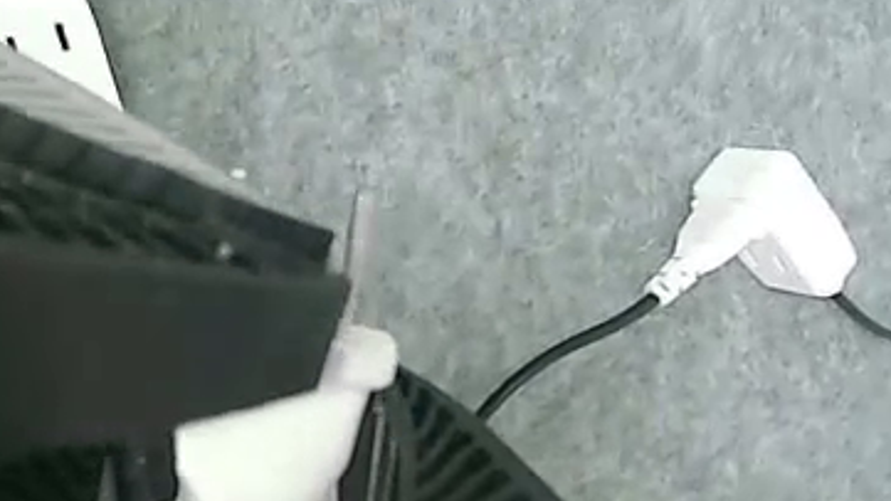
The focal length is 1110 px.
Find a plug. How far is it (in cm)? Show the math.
Position in the image: (761, 211)
Opposite edges: (744, 148), (751, 271)
Apparent size = √((751 - 744)² + (271 - 148)²) = 123 px
Real size ≈ 4.0 cm
Depth = focal length × real size / apparent size = 1110 × 4.0 / 123 = 36.1 cm
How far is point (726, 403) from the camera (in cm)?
37.4
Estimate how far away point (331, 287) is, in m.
0.114
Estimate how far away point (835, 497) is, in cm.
39.4
